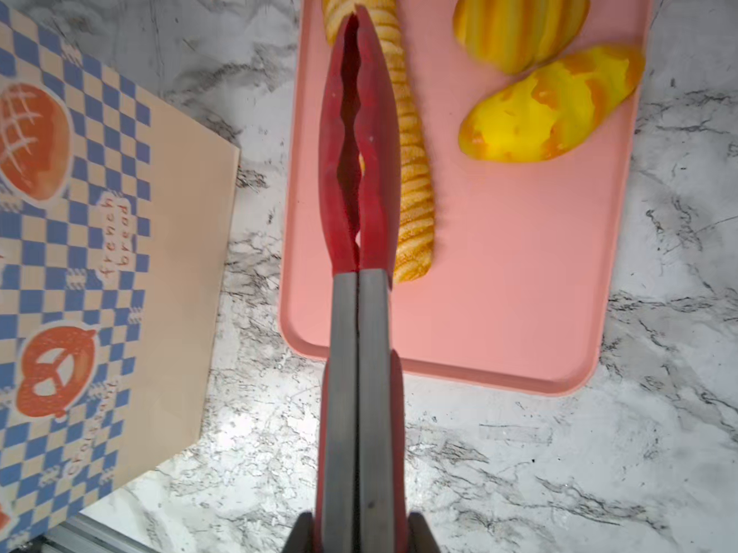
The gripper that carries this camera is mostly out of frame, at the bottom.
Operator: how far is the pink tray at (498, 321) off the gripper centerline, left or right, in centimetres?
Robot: I'd say 11.6 cm to the right.
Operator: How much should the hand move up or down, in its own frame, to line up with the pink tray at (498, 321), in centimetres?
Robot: The gripper should go 5.2 cm down.
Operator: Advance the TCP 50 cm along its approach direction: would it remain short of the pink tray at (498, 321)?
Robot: no
